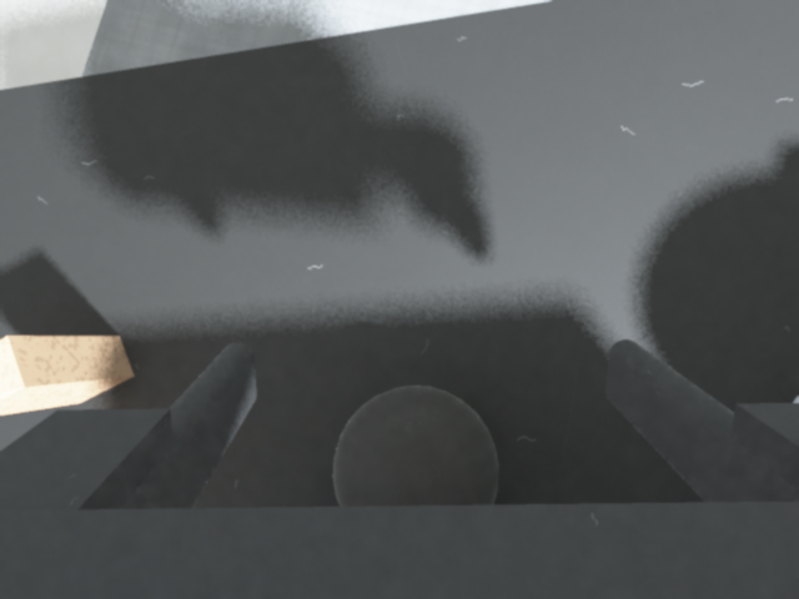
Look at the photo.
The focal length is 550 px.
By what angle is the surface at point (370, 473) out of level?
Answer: 23°
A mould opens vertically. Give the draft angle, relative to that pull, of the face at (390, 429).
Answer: 53°
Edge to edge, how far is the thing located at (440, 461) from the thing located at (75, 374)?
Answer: 10 centimetres
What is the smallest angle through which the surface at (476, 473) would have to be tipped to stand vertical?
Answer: 39°
